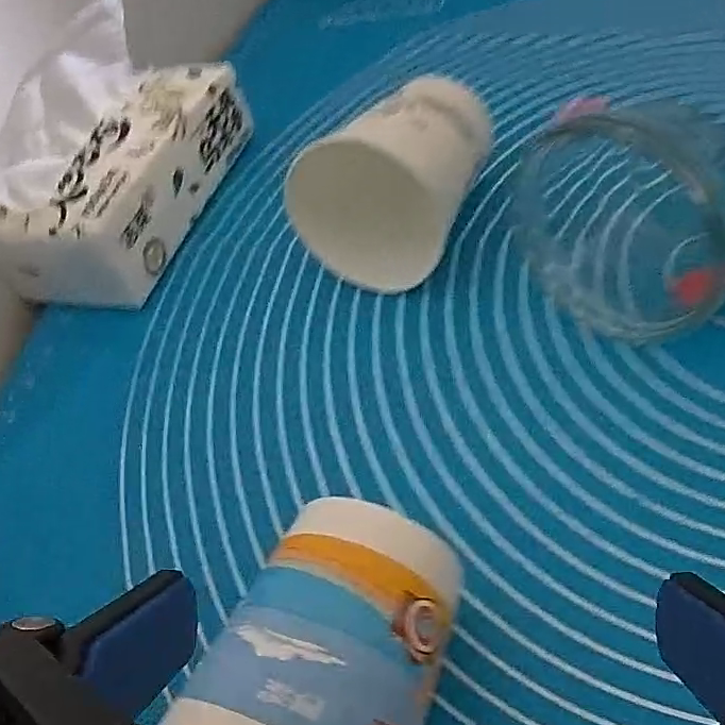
Which object, the plain white cup or the tissue box @ 122,195, has the smaller real-world dimensions?

plain white cup

From the camera's view, compared with the tissue box @ 122,195, is the plain white cup right or left?

right

